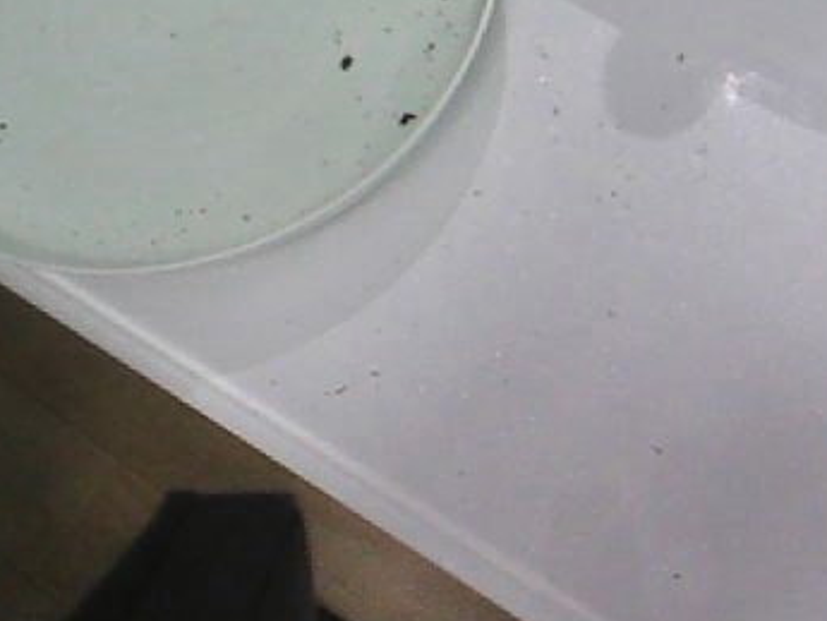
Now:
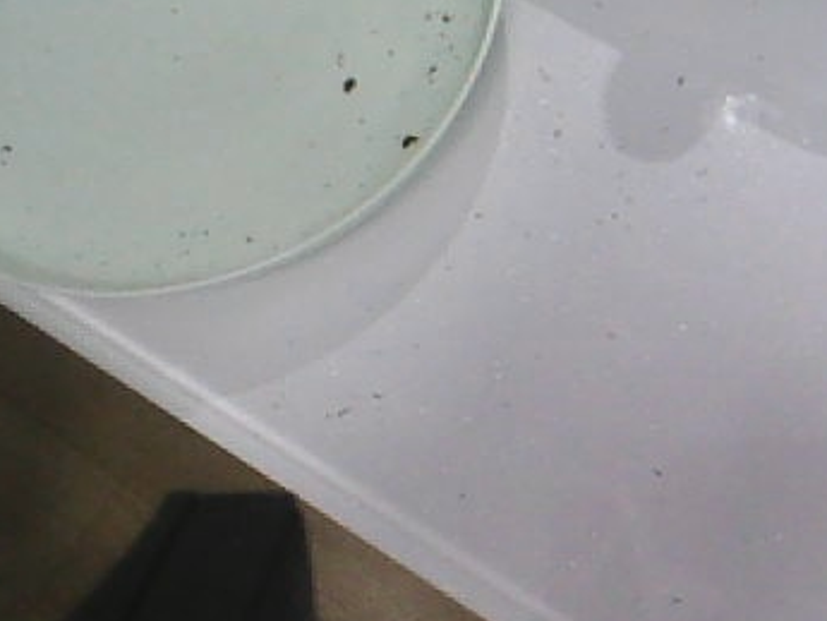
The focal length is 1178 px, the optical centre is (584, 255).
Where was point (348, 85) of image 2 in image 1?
[346, 62]
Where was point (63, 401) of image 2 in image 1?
[64, 382]
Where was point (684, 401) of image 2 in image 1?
[684, 380]
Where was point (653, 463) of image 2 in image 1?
[653, 442]
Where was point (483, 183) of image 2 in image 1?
[482, 161]
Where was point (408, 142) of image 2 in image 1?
[406, 120]
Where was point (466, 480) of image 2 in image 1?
[466, 459]
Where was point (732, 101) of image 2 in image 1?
[733, 79]
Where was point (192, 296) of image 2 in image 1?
[191, 275]
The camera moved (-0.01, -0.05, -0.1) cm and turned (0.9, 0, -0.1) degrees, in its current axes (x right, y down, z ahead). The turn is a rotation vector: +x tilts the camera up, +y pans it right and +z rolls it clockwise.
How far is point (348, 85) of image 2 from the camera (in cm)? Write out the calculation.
Same point in image 1: (346, 62)
Lens distortion: small
Without the rotation = (346, 62) rotated by (-0.9, 0, 0.1) degrees = (347, 81)
Shift in y = 81 - 85 = -4 px, too small to triangulate
Estimated depth ≈ 32.6 cm
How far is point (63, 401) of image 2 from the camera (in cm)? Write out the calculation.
Same point in image 1: (64, 382)
Lens distortion: small
Without the rotation = (64, 382) rotated by (-0.9, 0, 0.1) degrees = (63, 400)
Shift in y = 400 - 401 = -1 px, too small to triangulate
Estimated depth ≈ 112.5 cm
